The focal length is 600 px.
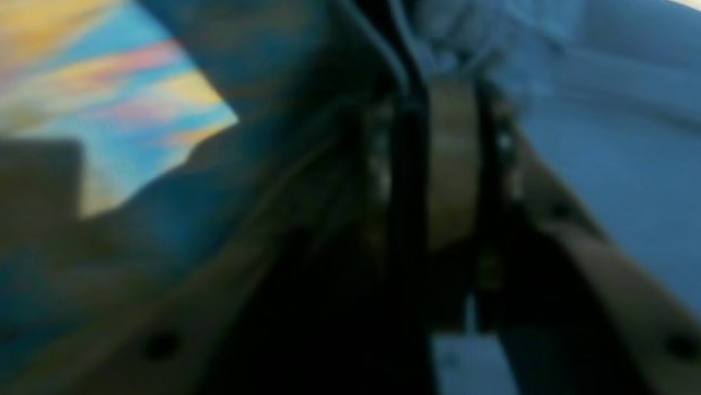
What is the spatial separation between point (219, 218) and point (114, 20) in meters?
0.06

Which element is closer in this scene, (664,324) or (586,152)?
(664,324)

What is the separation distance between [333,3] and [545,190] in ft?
0.32

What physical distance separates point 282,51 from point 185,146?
38 mm

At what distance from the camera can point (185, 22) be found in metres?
0.17

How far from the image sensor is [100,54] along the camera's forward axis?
0.549 feet

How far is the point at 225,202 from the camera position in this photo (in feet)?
0.55

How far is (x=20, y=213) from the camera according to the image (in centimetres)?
17.0

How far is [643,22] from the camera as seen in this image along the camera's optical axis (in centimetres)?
18.4

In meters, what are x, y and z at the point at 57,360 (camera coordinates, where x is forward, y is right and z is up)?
(0.177, -0.078, -0.044)

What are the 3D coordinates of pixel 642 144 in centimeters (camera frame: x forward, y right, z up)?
(19.2, 10.1, 1.8)

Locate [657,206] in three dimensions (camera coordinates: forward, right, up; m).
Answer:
(0.197, 0.108, -0.003)

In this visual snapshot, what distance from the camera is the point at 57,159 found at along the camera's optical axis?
0.557ft

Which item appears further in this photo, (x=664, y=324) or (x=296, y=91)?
(x=296, y=91)

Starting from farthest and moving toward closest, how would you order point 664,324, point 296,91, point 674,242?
point 674,242
point 296,91
point 664,324

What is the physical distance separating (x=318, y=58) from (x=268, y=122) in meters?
0.02

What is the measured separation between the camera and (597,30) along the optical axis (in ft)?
0.59

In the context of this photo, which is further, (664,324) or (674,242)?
(674,242)

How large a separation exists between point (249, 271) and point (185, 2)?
0.11 metres

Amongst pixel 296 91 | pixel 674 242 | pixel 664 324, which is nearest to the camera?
pixel 664 324

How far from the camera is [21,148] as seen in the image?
168 millimetres

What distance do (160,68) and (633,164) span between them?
153 mm

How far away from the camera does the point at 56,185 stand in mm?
171
